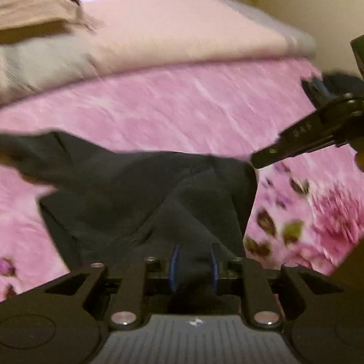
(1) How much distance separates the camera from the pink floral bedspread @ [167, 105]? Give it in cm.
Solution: Its depth is about 60.8 cm.
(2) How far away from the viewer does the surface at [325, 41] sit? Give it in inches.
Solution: Roughly 54.8 in from the viewpoint.
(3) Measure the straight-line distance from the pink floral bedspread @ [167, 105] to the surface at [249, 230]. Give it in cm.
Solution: 37.3 cm
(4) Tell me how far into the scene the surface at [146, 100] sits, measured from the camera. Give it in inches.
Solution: It's roughly 23.9 in from the lens.
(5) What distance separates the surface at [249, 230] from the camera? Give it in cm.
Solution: 43.1 cm from the camera.
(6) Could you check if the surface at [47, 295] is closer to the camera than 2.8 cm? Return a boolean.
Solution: false
